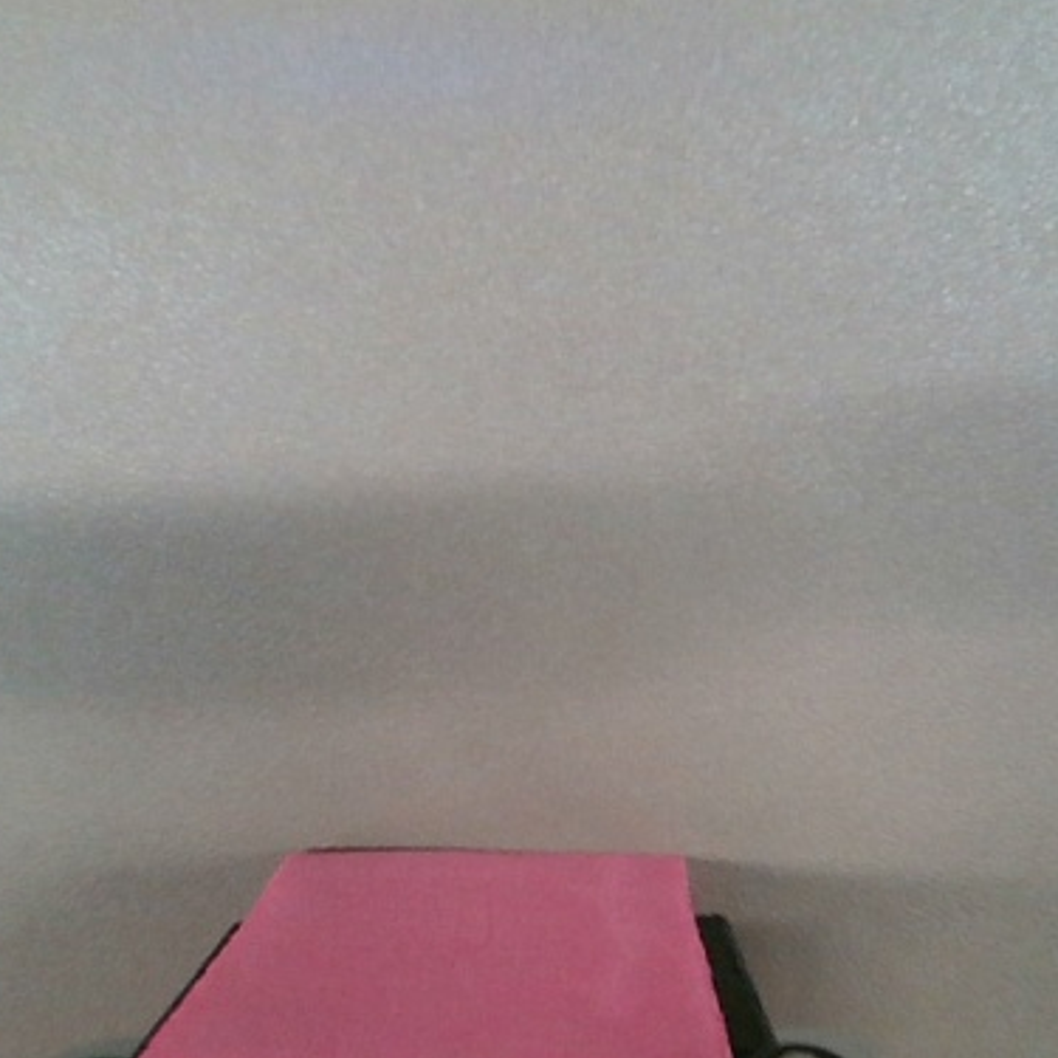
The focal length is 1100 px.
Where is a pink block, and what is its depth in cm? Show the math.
Position in the image: (435, 1042)
Edge pixels: (148, 1045), (726, 1045)
Size in the image = 726 − 148 = 578 px
Actual size ≈ 5.9 cm
Depth = focal length × actual size / size in the image = 1100 × 5.9 / 578 = 11.2 cm
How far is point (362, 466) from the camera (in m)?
0.154
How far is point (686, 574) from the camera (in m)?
0.153
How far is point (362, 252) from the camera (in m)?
0.150
